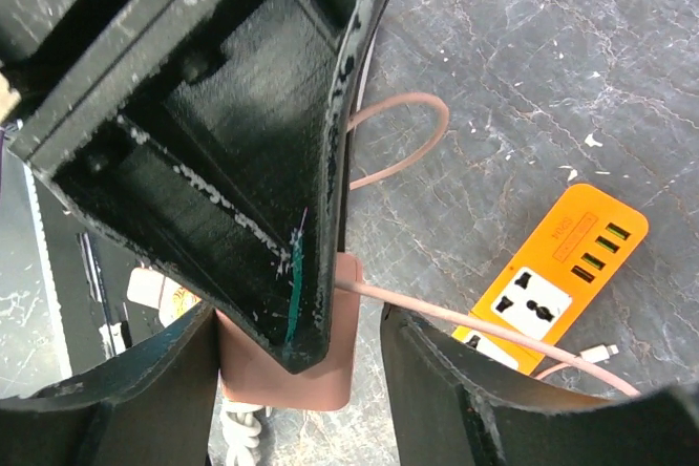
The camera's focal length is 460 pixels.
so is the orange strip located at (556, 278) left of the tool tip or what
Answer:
No
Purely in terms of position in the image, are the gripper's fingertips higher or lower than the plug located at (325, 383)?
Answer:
Higher
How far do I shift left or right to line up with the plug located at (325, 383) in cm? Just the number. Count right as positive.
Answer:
0.7
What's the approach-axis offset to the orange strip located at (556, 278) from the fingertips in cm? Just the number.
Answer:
7.8
